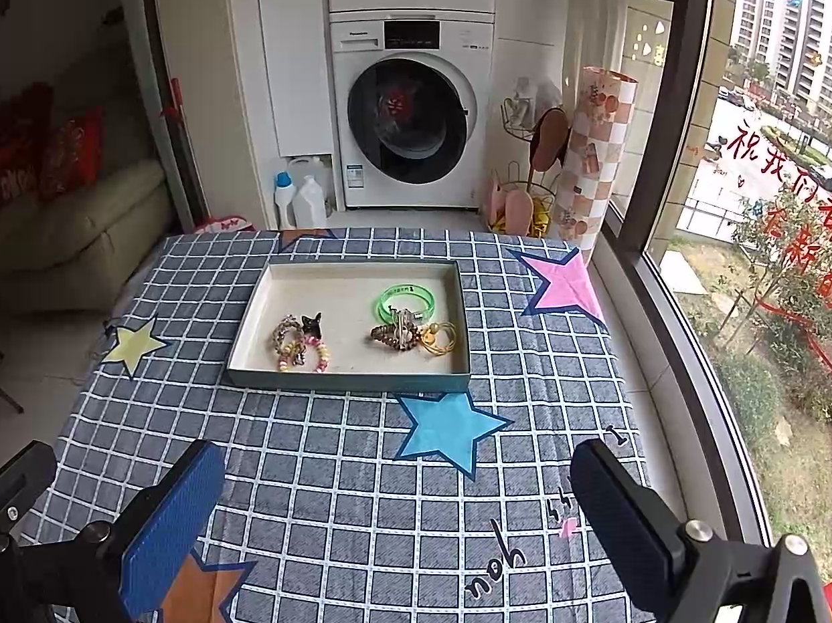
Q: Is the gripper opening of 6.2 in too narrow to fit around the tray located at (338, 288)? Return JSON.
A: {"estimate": true}
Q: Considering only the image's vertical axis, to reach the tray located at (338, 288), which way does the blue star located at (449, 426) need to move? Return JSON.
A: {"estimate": "up"}
